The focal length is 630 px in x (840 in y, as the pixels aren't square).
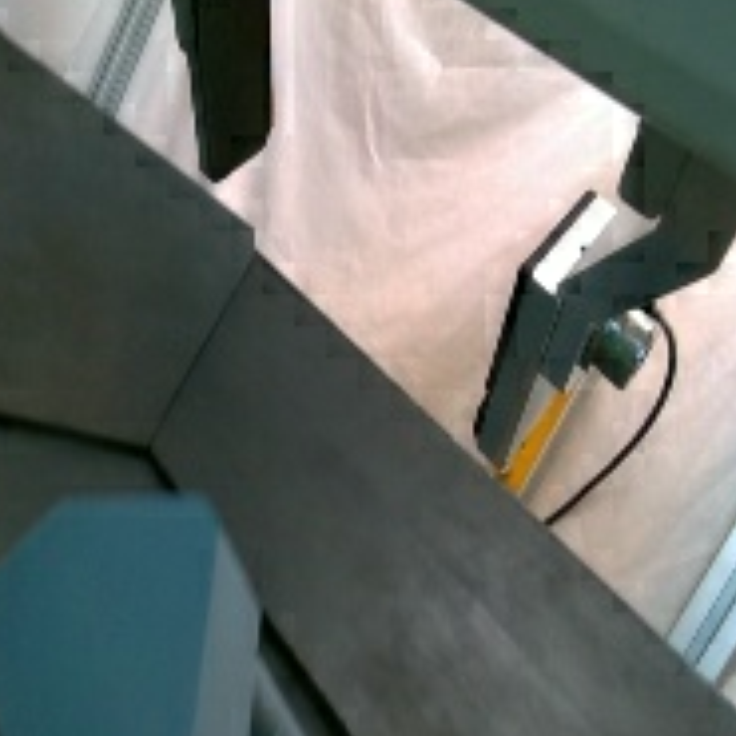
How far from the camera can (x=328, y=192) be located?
0.78 metres

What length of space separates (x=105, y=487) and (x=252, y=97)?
33.9 centimetres

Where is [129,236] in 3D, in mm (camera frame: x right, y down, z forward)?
(-198, -82, 504)

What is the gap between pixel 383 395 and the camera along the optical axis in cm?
55.2

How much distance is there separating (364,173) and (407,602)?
0.44 meters

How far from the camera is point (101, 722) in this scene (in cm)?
12.7

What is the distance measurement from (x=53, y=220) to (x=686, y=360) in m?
0.52

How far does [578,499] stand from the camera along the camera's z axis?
57.3 centimetres

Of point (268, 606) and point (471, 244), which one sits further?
point (471, 244)

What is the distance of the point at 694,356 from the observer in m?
0.56

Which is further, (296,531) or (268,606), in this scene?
(296,531)

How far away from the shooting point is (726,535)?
0.51 m

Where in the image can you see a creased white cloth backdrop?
[419, 184]

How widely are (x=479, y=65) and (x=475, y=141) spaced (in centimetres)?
7.0

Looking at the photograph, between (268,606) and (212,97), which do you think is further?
(268,606)

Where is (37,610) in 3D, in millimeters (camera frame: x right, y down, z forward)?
(-79, 44, 141)

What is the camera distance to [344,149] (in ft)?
2.56

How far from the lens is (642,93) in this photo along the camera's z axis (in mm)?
67
